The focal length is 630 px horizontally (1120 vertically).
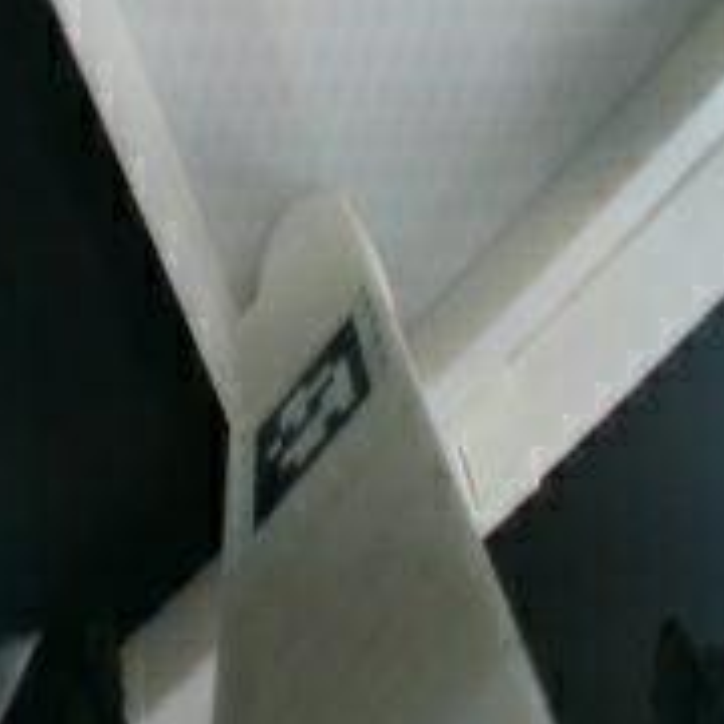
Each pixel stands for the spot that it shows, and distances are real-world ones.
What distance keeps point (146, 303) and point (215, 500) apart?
37 mm

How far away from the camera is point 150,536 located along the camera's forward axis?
181 millimetres

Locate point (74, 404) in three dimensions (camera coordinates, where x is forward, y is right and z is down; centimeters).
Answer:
(17.1, -7.8, 0.6)

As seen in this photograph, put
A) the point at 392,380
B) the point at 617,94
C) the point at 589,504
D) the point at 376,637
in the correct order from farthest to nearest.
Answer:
the point at 589,504, the point at 617,94, the point at 392,380, the point at 376,637

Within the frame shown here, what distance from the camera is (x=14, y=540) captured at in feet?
0.576

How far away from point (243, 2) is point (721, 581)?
182 millimetres

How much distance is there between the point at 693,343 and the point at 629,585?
0.047 m

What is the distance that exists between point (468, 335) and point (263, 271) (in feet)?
0.175

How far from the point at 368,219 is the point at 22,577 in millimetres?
112

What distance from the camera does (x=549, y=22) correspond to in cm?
17.0

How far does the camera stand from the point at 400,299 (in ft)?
0.584

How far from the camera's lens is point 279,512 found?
8.8 centimetres

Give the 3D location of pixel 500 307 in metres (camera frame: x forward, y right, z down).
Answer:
(0.158, 0.034, -0.008)

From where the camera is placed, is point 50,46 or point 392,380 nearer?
point 392,380

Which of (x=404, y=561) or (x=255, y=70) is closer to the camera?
(x=404, y=561)

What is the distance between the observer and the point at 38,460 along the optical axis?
6.78 inches

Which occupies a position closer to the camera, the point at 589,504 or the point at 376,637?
the point at 376,637

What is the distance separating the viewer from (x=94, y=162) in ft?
0.526

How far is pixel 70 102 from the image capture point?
6.18 inches

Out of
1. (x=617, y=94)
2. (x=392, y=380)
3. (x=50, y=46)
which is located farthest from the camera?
(x=617, y=94)

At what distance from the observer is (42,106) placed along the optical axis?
6.15 inches

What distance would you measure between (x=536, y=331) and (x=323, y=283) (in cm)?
6.8

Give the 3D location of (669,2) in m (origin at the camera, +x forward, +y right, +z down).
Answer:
(0.173, 0.083, -0.055)
